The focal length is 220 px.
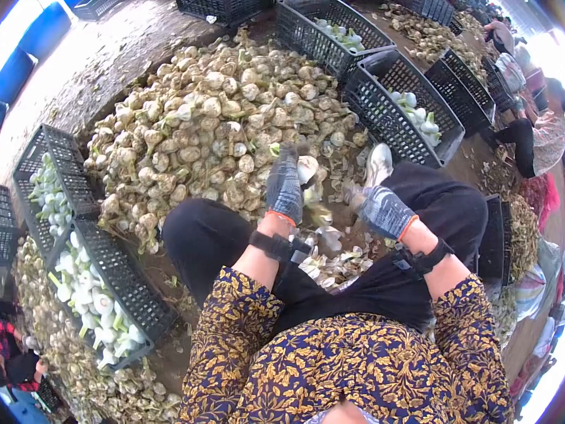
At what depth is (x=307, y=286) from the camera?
431 mm

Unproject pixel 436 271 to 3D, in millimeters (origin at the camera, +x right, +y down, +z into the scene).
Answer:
(226, 87, 250)

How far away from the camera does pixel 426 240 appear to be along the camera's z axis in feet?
0.832

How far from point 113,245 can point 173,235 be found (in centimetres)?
47.6

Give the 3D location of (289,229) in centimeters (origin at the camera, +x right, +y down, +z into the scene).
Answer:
(1.1, 2.7, 33.6)

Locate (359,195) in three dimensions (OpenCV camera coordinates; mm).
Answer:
(113, -24, 303)

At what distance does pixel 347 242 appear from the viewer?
736 mm

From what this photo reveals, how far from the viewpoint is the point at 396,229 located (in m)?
0.274

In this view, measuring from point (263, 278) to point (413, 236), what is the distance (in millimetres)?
225

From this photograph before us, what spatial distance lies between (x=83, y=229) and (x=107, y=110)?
52.0 centimetres

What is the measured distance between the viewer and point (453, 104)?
795mm

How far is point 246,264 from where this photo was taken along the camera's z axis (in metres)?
0.307

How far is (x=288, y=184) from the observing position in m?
0.318

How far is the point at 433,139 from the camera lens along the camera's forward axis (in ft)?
2.271

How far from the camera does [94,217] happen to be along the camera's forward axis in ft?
1.757

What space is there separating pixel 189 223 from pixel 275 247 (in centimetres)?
14.2
